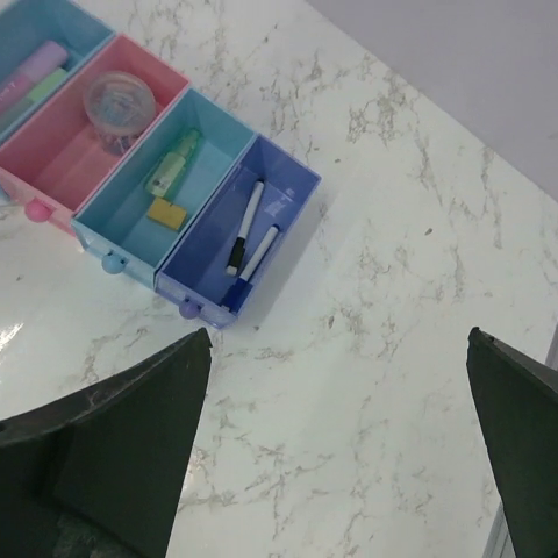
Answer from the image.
Prompt: If the hand keeps moving straight where it points, how far until the fingertips are level with the pink bin located at column 51, row 165 (cm)? Roughly is fine.
Response: 27

Prompt: Estimate the left/right move needed to align the gripper with the blue bin located at column 197, row 297. [cm] Roughly is fine. Count right as positive.
Response: -12

Prompt: Exercise: find the lateral displacement from the fingertips to the pink bin located at column 51, row 165. [cm] Roughly is fine. Count right as positive.
Response: -27

